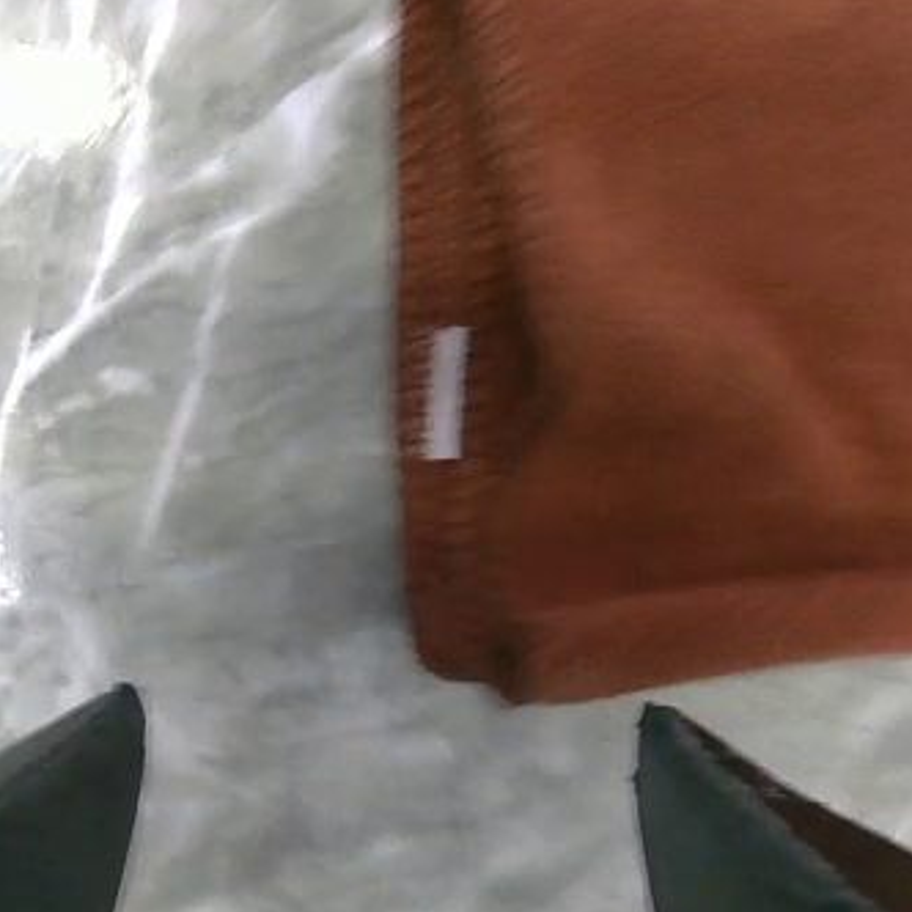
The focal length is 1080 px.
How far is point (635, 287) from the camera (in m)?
0.20
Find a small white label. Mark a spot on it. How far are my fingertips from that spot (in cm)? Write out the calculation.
Where the fingertips would meet: pixel (387, 722), depth ≈ 14.9 cm
Small white label: pixel (440, 388), depth ≈ 20.1 cm
Ahead = object depth - fingertip depth = 20.1 - 14.9 = 5.2 cm
Right of the fingertips ≈ 0.8 cm
Down from the fingertips ≈ -5.6 cm
Total distance = sqrt(ahead^2 + right^2 + down^2) = sqrt(5.2^2 + 0.8^2 + (-5.6)^2) = 7.7 cm
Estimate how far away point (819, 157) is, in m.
0.20
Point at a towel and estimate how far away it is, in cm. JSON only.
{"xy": [874, 314], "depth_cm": 21.5}
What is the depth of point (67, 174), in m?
0.18
